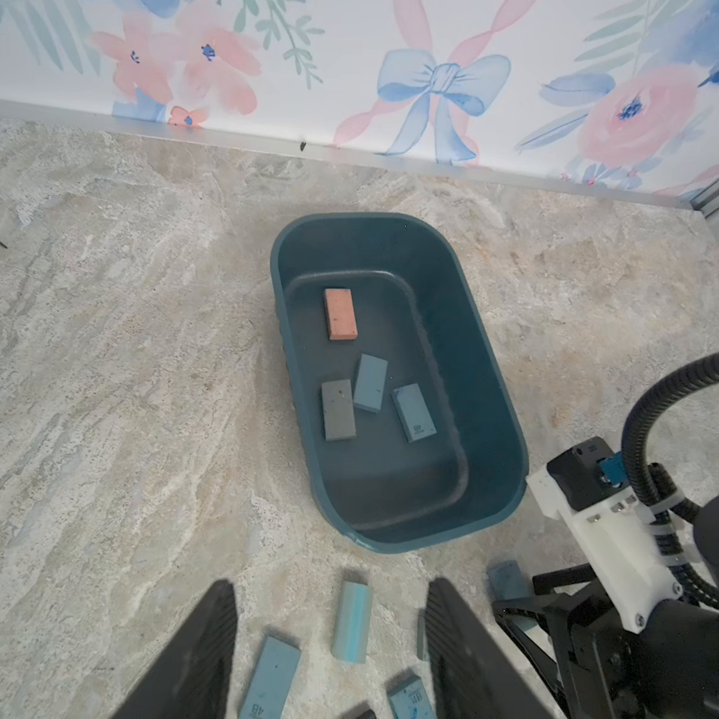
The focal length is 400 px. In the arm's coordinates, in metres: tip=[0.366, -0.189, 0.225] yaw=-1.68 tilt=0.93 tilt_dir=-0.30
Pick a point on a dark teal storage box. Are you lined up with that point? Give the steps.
Dark teal storage box: pixel (399, 495)
Going straight down, the gripper lands at: (258, 577)
Gap right in the image ≈ 0.108 m
Gap up in the image ≈ 0.054 m
Image right, in the arm's axes = (cos(yaw), sin(yaw)) = (cos(-1.68), sin(-1.68)) = (-0.109, -0.994)
Image up, in the arm's axes = (-sin(yaw), cos(yaw)) = (0.994, -0.109)
Move = gap right × image right + gap up × image up = 0.108 × (-0.109, -0.994) + 0.054 × (0.994, -0.109) = (0.042, -0.113) m
New position = tip + move = (0.366, -0.189) + (0.042, -0.113) = (0.408, -0.302) m
Length of the move = √(0.042² + (-0.113)²) = 0.121 m
Lined up (within 0.02 m)? 0.121 ≥ 0.02, so no
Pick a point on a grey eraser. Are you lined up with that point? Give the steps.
Grey eraser: pixel (371, 368)
Going straight down, the gripper lands at: (258, 577)
Gap right in the image ≈ 0.083 m
Gap up in the image ≈ 0.151 m
Image right, in the arm's axes = (cos(yaw), sin(yaw)) = (cos(-1.68), sin(-1.68)) = (-0.109, -0.994)
Image up, in the arm's axes = (-sin(yaw), cos(yaw)) = (0.994, -0.109)
Move = gap right × image right + gap up × image up = 0.083 × (-0.109, -0.994) + 0.151 × (0.994, -0.109) = (0.141, -0.099) m
New position = tip + move = (0.366, -0.189) + (0.141, -0.099) = (0.507, -0.288) m
Length of the move = √(0.141² + (-0.099)²) = 0.172 m
Lined up (within 0.02 m)? 0.172 ≥ 0.02, so no
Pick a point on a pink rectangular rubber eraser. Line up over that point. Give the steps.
Pink rectangular rubber eraser: pixel (340, 308)
Going straight down, the gripper lands at: (258, 577)
Gap right in the image ≈ 0.055 m
Gap up in the image ≈ 0.201 m
Image right, in the arm's axes = (cos(yaw), sin(yaw)) = (cos(-1.68), sin(-1.68)) = (-0.109, -0.994)
Image up, in the arm's axes = (-sin(yaw), cos(yaw)) = (0.994, -0.109)
Move = gap right × image right + gap up × image up = 0.055 × (-0.109, -0.994) + 0.201 × (0.994, -0.109) = (0.194, -0.077) m
New position = tip + move = (0.366, -0.189) + (0.194, -0.077) = (0.560, -0.266) m
Length of the move = √(0.194² + (-0.077)²) = 0.209 m
Lined up already (within 0.02 m)? 0.209 ≥ 0.02, so no
